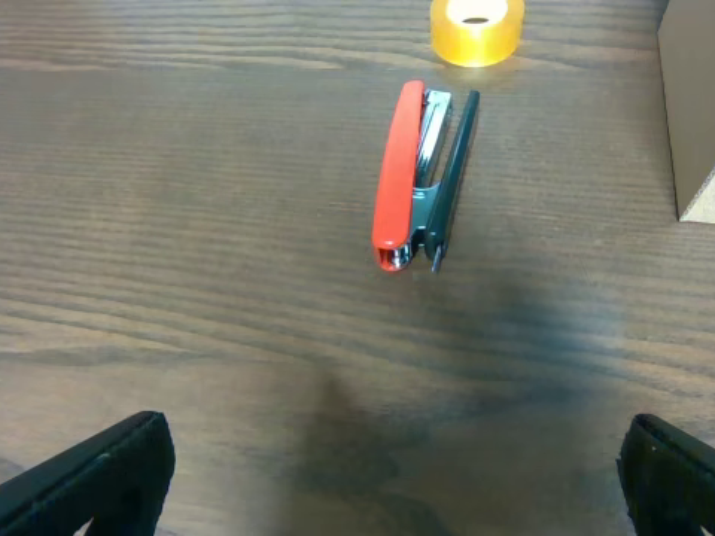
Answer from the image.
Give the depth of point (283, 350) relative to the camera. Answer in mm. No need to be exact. 202 millimeters
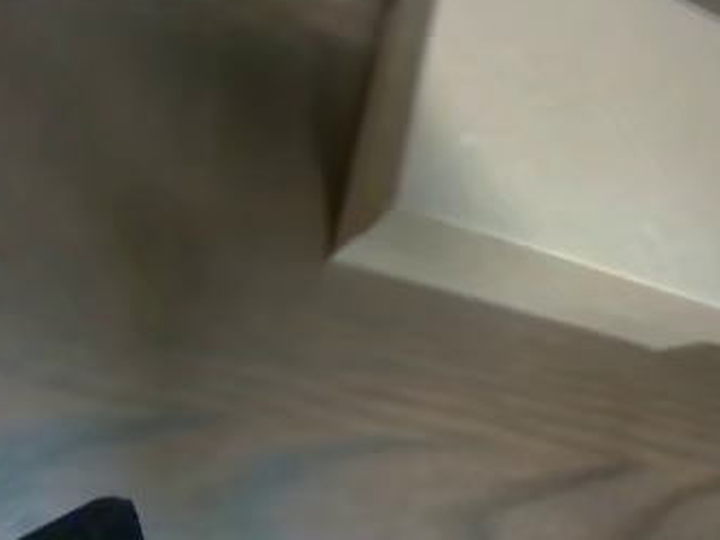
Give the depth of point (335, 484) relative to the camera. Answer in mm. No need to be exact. 311 millimeters
